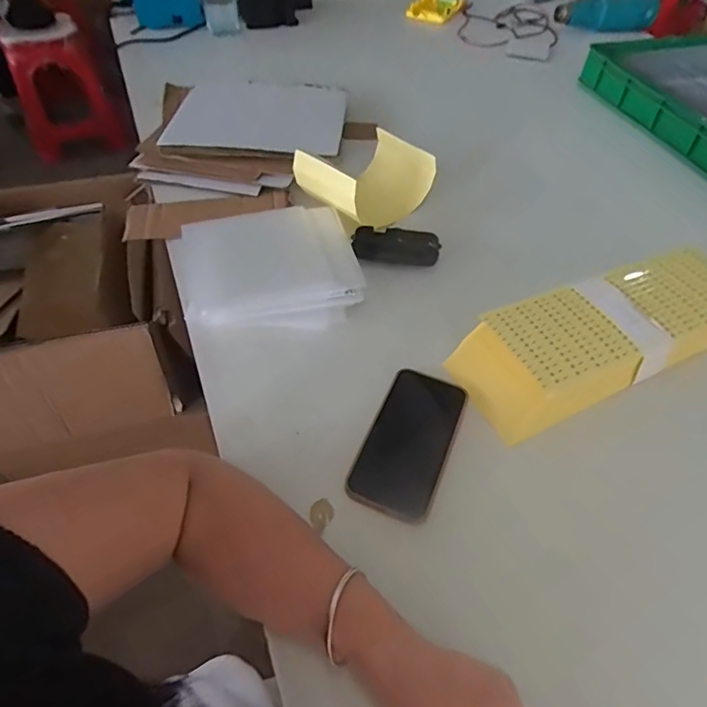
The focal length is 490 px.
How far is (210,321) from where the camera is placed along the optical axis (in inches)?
20.58

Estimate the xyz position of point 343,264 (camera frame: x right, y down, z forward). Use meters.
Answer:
(-0.012, -0.105, 0.573)

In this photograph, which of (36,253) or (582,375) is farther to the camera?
(36,253)

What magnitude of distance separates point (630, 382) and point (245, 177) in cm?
56.7

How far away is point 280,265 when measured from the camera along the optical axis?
1.861 ft

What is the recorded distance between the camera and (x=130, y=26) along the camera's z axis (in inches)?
44.12

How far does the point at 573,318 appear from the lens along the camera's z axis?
0.513 m

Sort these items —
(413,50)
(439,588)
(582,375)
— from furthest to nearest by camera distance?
(413,50)
(582,375)
(439,588)

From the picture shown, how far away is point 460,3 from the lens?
127.4 centimetres

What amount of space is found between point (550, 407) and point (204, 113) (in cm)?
70.2

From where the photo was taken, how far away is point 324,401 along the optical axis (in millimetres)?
497

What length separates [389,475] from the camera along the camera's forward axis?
438 millimetres

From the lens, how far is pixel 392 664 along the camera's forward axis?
0.295m

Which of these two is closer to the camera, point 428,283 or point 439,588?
point 439,588

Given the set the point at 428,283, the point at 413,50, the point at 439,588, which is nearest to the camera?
the point at 439,588

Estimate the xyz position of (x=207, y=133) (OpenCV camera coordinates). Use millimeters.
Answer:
(-250, -378, 836)

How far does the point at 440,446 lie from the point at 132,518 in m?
0.264

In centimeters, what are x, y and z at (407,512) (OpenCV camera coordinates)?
(4.7, 13.8, 42.4)

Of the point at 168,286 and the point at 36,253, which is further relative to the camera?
the point at 36,253

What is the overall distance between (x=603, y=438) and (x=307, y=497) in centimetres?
45.9

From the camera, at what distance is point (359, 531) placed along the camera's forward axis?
41.3cm

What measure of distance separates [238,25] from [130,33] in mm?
260

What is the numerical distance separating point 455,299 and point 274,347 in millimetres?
228
